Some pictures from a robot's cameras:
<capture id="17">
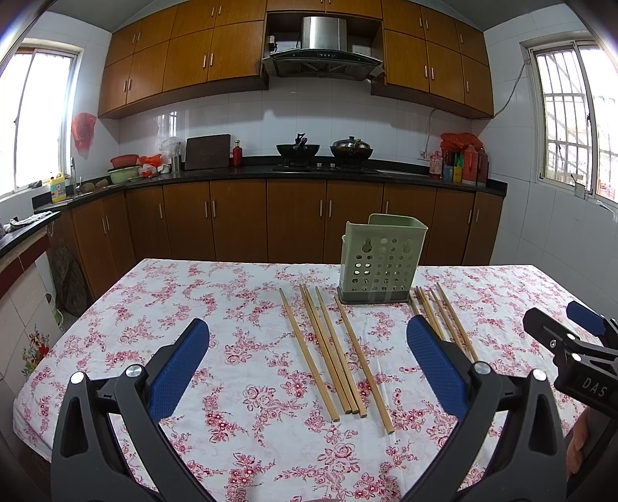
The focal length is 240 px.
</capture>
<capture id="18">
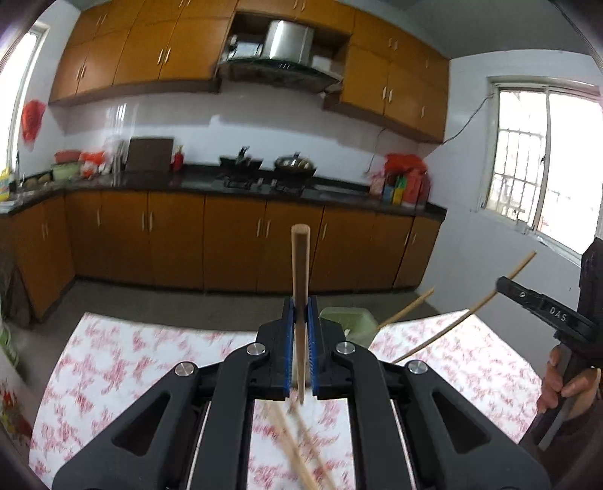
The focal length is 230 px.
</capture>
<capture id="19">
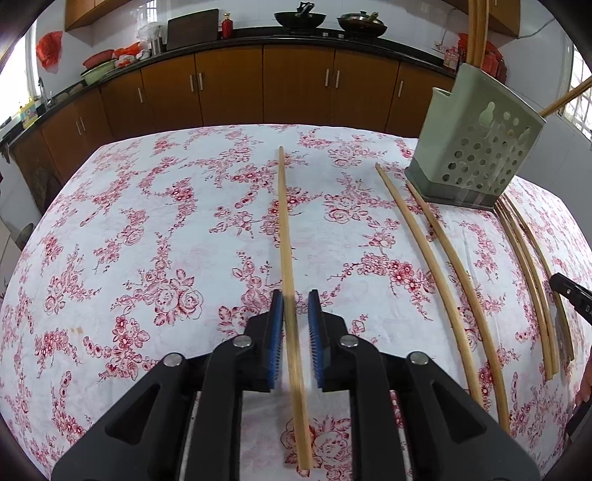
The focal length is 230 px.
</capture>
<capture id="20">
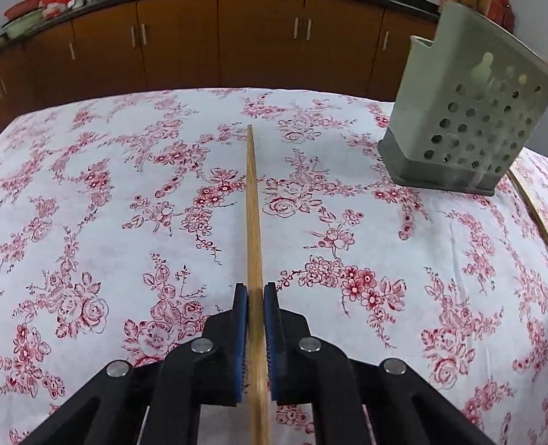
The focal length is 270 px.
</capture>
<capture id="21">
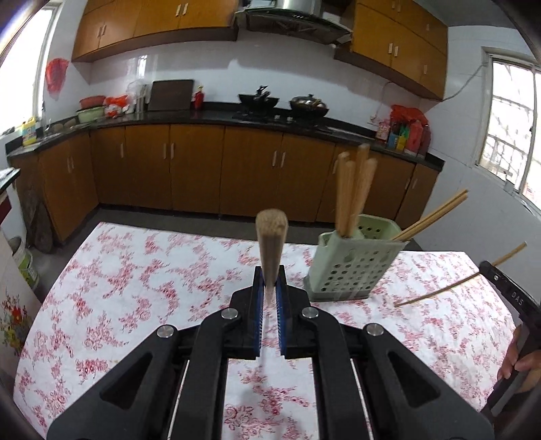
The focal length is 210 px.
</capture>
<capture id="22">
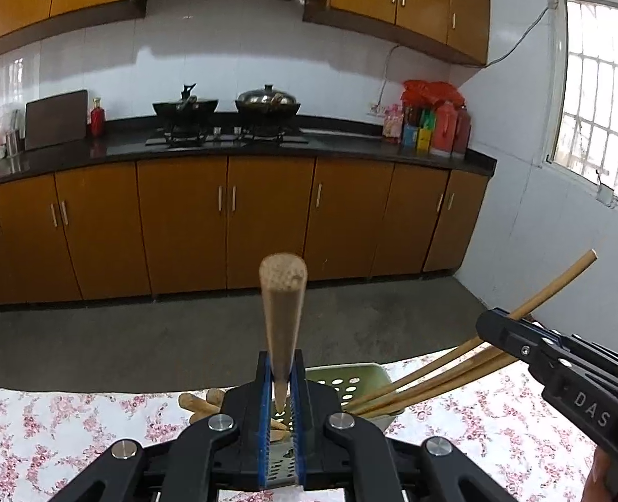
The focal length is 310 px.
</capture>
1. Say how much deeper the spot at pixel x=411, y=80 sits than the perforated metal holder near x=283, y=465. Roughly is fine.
158 centimetres
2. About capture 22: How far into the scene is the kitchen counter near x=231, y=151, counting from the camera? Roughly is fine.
121 centimetres
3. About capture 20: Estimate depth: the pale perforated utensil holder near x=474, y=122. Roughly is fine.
15 centimetres
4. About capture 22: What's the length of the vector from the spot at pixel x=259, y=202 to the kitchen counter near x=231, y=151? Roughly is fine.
27 centimetres
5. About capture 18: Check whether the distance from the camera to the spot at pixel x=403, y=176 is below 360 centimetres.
yep
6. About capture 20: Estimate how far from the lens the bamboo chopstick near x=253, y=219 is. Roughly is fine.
15 centimetres
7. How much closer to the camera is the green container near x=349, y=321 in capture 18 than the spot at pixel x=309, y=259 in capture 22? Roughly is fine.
121 centimetres
